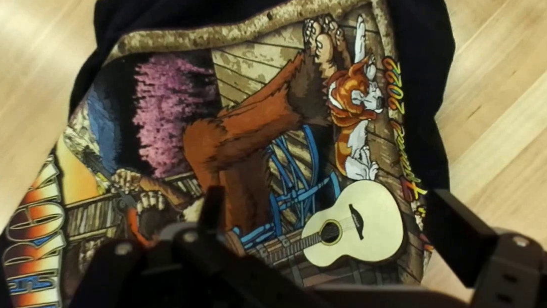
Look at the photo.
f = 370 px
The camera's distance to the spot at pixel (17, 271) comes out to 24.7 centimetres.
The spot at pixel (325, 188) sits 24.3 centimetres from the camera.
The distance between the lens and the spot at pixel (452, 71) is 26.8 centimetres.
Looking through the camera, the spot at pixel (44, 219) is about 25.2 centimetres away.
